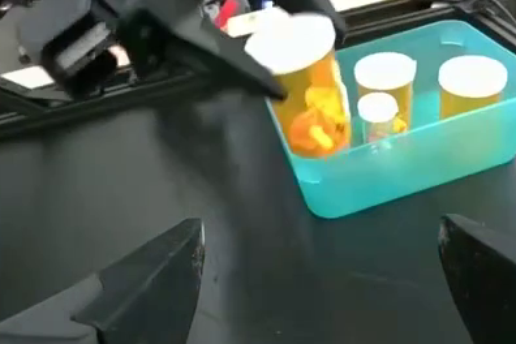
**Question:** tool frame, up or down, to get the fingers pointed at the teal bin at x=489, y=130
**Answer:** Down

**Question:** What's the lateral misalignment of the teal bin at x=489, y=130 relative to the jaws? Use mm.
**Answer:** Right 123 mm

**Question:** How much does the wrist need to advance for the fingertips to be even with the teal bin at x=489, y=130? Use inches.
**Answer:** Approx. 7.1 in

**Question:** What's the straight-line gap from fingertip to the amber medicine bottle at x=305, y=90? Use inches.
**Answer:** Approx. 4.5 in

